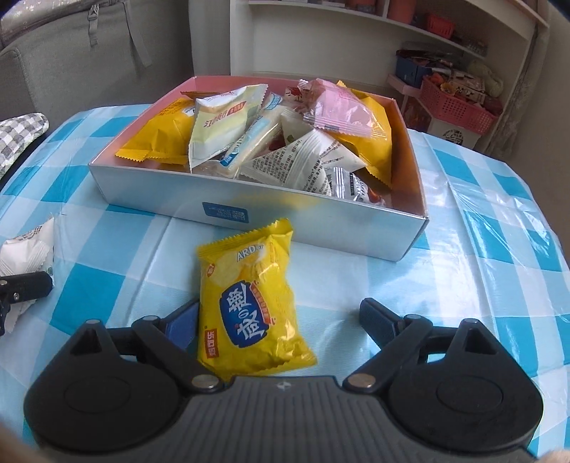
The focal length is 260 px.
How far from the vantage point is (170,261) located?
0.567ft

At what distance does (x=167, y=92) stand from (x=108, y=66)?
0.360 m

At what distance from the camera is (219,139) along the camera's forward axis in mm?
192

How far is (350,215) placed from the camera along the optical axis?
0.152 meters

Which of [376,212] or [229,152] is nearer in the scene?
[376,212]

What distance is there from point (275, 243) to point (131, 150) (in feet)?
0.552

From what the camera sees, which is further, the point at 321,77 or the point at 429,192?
the point at 321,77

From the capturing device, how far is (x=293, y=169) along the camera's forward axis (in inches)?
6.72

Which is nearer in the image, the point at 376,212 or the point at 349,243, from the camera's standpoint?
the point at 376,212

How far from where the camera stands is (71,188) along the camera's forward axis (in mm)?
210

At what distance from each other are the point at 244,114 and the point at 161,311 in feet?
0.535

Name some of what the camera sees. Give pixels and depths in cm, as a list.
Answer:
- box (321, 224): 16.4 cm
- yellow packet (249, 302): 11.2 cm

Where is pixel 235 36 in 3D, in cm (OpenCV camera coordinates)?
(-13.7, -59.9, 59.1)

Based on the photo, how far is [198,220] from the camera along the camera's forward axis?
18.9cm

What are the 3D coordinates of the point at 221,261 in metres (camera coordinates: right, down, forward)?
(-0.031, 0.010, 0.132)

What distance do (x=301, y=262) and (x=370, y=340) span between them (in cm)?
6.7

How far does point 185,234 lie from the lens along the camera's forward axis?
18.6 centimetres

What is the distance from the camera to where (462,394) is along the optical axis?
0.141ft
